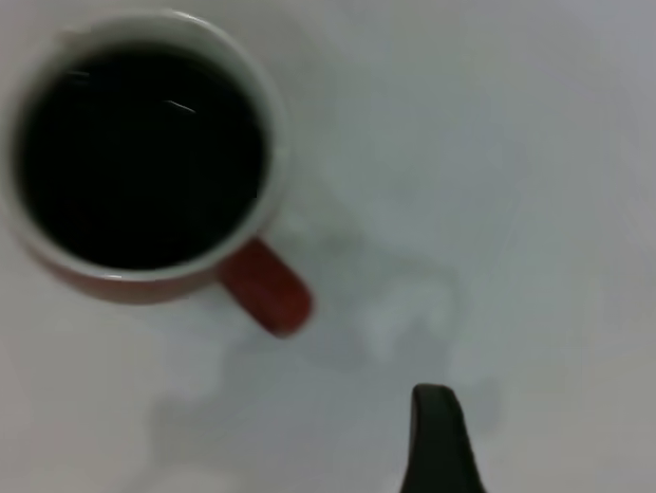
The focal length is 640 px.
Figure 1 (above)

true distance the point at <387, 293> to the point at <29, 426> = 167 mm
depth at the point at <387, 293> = 313 mm
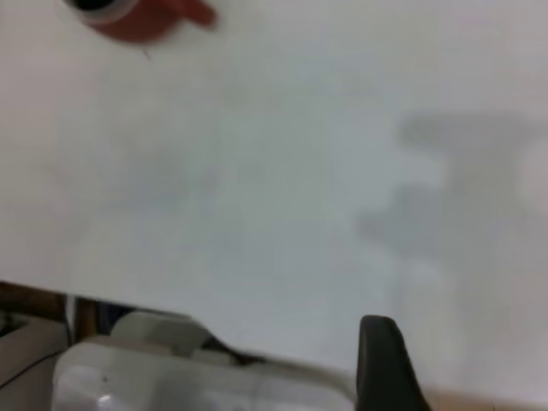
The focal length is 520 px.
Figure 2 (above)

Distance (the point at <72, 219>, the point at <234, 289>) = 176 mm
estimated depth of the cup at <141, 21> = 476 mm
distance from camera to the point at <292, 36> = 460 mm
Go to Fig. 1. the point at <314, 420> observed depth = 298 mm
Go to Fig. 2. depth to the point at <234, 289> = 492 mm
